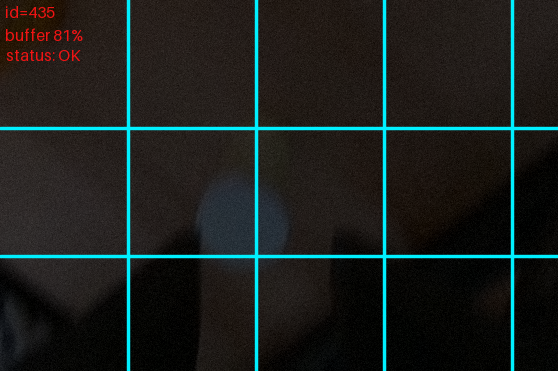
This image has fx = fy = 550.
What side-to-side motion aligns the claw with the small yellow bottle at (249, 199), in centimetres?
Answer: left: 0.3
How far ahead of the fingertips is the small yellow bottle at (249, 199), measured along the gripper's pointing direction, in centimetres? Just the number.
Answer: 3.9
